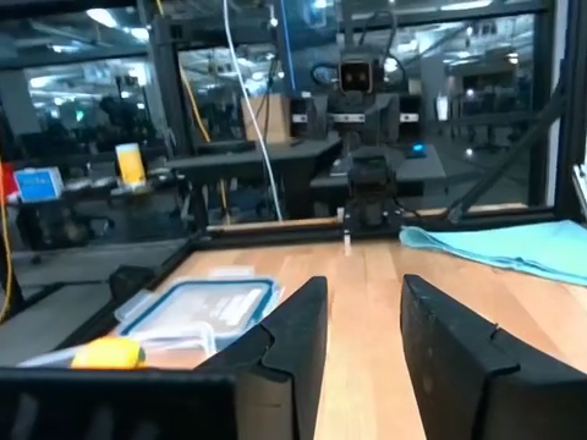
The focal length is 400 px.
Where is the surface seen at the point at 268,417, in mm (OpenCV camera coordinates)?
(-3, 23, 45)

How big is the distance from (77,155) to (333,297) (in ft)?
11.82

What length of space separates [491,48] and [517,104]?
1.725 ft

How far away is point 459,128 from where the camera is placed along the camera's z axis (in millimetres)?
3394

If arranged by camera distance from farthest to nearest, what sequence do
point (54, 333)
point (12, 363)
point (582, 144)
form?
point (54, 333) > point (12, 363) > point (582, 144)

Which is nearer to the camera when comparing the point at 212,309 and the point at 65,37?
the point at 212,309

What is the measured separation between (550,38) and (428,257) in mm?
3216

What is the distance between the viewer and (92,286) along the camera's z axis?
3.00 m

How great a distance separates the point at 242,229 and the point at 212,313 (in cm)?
37.3

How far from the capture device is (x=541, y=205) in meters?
0.75

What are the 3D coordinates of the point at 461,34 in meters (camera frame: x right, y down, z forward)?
(1.396, -1.538, 3.166)

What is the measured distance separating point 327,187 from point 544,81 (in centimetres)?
292.7

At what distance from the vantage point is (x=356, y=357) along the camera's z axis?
1.338ft

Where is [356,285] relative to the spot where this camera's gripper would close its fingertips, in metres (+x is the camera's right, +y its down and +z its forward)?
(0.073, 0.075, 0.464)

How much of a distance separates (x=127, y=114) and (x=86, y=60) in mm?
558

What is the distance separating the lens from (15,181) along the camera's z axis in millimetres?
2144

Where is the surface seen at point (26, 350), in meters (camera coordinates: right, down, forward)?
(-1.430, 0.702, 2.242)

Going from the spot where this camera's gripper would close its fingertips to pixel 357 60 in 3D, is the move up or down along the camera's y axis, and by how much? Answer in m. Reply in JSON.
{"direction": "up", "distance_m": 0.236}

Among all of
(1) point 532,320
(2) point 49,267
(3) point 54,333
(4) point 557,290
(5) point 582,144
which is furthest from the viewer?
(2) point 49,267

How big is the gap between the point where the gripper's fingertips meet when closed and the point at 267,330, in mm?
44

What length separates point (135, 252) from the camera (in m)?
3.62

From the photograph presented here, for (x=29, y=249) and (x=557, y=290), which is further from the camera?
(x=29, y=249)

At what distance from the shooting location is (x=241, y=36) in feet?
3.65

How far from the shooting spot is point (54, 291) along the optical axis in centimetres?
298.5

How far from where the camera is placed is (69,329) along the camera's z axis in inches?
94.45

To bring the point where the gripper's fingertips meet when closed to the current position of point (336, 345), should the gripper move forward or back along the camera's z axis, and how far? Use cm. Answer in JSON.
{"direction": "forward", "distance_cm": 32.7}

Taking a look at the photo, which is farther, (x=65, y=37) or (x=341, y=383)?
(x=65, y=37)
